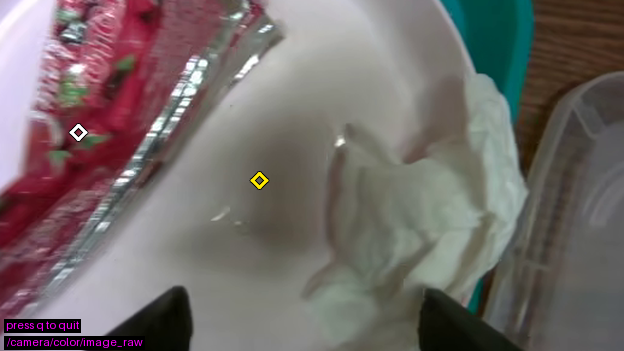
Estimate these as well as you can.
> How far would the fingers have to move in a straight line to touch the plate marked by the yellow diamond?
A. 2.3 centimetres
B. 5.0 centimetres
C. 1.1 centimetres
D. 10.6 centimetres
B
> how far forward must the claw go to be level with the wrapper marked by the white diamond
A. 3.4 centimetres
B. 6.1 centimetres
A
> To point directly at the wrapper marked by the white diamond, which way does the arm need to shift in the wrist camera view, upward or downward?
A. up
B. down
A
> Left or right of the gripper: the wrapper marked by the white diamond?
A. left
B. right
A
